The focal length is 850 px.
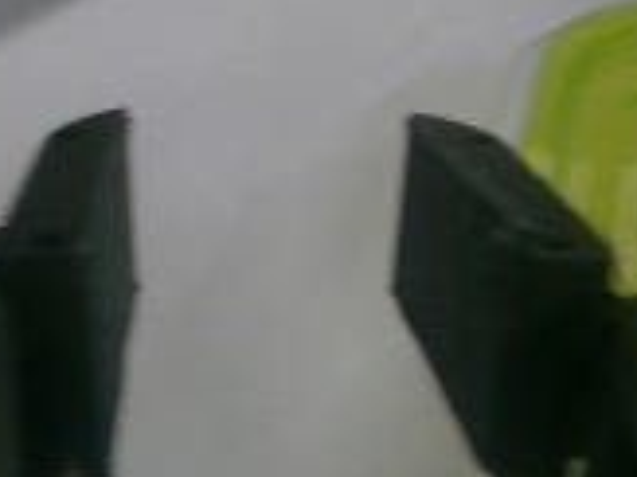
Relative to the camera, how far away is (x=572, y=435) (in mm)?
87

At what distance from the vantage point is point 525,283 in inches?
3.22

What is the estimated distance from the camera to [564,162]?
15.5 cm

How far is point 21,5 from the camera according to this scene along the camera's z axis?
233 millimetres

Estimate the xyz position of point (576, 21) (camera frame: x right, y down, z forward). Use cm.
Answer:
(5.0, -4.2, 17.1)

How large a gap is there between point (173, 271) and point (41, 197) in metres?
0.110

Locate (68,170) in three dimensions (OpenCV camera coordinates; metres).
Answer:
(-0.028, -0.008, 0.093)

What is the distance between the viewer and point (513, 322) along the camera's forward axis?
83mm

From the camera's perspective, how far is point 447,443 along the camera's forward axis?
0.610ft

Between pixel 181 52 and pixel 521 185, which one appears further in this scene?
pixel 181 52

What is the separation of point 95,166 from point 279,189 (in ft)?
0.398

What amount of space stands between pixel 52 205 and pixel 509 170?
5.0 cm

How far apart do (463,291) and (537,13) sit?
7.67 inches

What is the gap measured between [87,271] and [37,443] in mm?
18

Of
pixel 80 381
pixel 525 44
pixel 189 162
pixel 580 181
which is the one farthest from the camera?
pixel 525 44

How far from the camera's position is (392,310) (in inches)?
7.91

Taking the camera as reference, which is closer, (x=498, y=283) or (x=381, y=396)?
(x=498, y=283)

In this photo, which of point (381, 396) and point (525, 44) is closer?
point (381, 396)

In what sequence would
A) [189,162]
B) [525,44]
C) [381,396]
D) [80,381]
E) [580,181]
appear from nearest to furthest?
[80,381]
[580,181]
[381,396]
[189,162]
[525,44]

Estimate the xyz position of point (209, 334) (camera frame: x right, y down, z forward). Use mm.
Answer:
(-25, 21, 190)

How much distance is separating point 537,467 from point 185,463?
10.1cm

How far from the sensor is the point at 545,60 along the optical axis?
166mm

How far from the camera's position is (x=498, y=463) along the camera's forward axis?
88 millimetres
